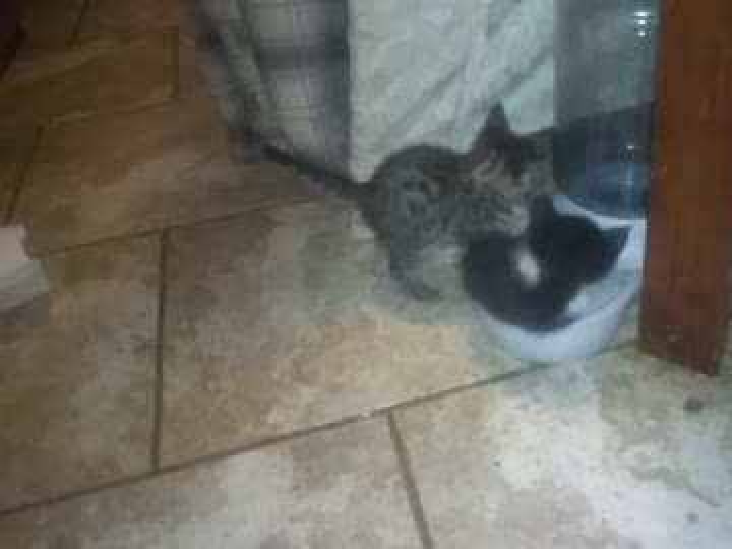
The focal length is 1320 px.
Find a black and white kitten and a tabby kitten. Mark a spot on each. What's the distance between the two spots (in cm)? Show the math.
Black and white kitten: at (539, 269), depth: about 122.0 cm
Tabby kitten: at (448, 200), depth: about 132.2 cm
Difference in the image plane: about 11.2 cm
Depth difference = 132.2 - 122.0 = 10.2 cm
Total distance = sqrt(difference in the image plane^2 + depth difference^2) = sqrt(11.2^2 + 10.2^2) = 15.1 cm
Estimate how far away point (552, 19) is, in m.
1.35
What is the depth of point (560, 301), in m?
1.22
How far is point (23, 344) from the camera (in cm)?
137.0
